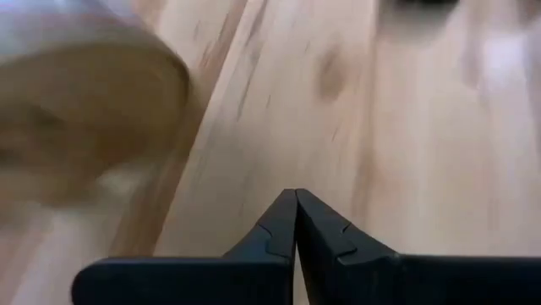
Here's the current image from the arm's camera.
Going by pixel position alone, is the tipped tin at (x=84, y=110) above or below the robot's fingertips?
above
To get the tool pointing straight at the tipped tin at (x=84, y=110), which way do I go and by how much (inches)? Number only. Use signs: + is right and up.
[-3.7, 1.3]
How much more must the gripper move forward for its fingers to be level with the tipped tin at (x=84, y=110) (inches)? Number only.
0.9
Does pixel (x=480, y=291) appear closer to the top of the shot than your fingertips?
no
